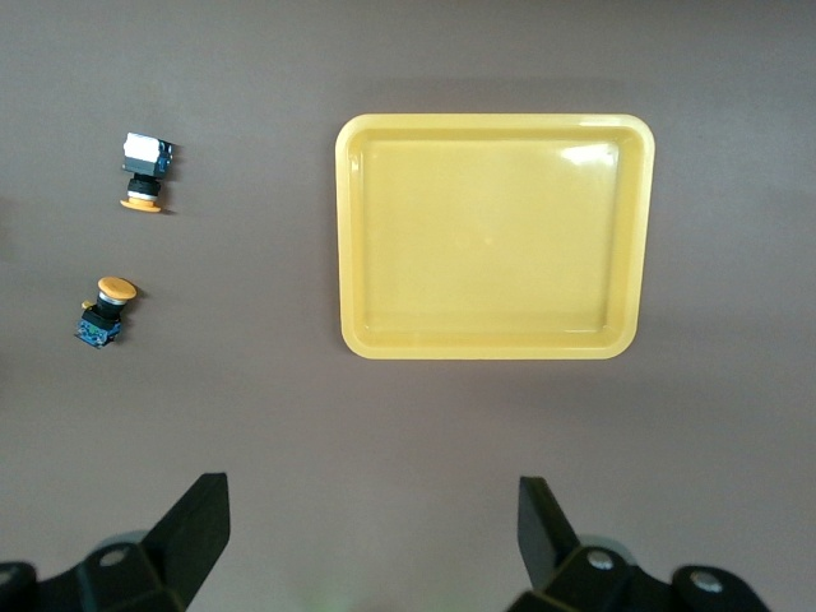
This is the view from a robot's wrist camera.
### Check whether the yellow tray measures more than 0.7 m from side to side.
no

### Give me the depth of the yellow tray.
Its depth is about 0.513 m.

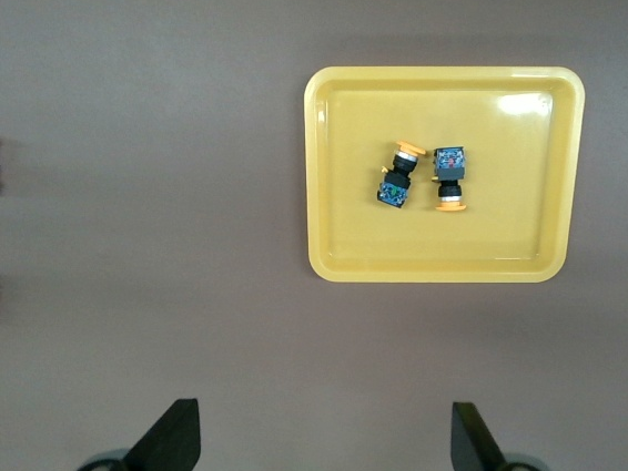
### Check whether the tray measures more than 0.1 m from side to side.
yes

### Give me the depth of the tray.
Its depth is about 0.566 m.

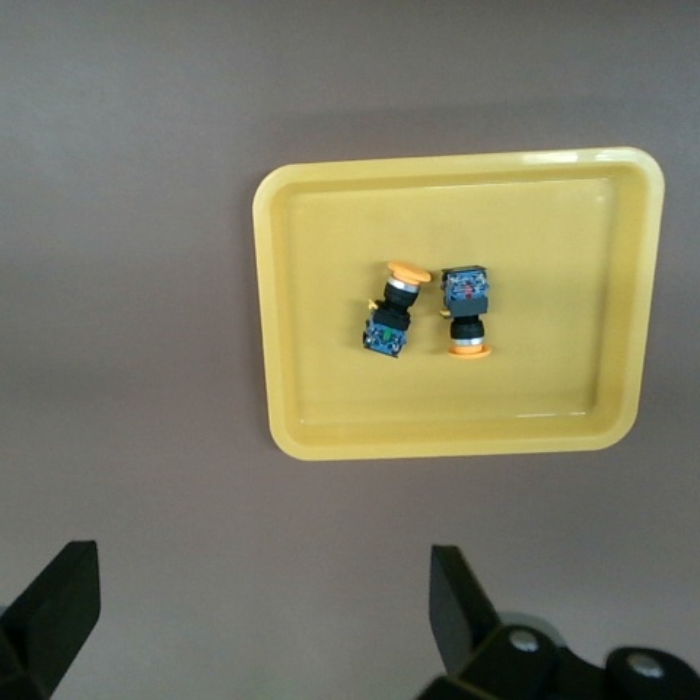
### Give me the depth of the yellow tray.
Its depth is about 0.511 m.

